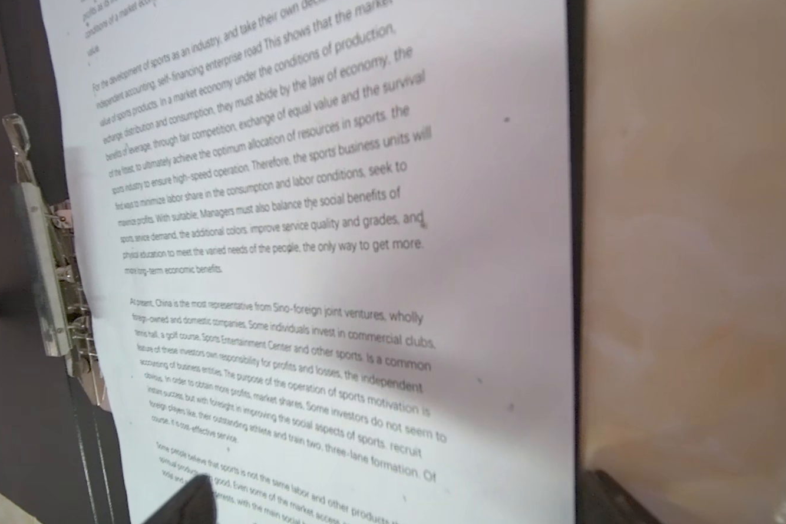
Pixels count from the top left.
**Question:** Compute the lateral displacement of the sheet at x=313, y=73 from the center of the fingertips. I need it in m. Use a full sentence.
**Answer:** The lateral move that lines the hand up with the sheet at x=313, y=73 is 0.021 m to the left.

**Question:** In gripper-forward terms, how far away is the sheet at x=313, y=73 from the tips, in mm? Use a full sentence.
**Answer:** The sheet at x=313, y=73 lies ahead of the gripper tips, along the gripper axis, by 63 mm.

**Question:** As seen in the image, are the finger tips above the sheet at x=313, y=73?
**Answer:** No.

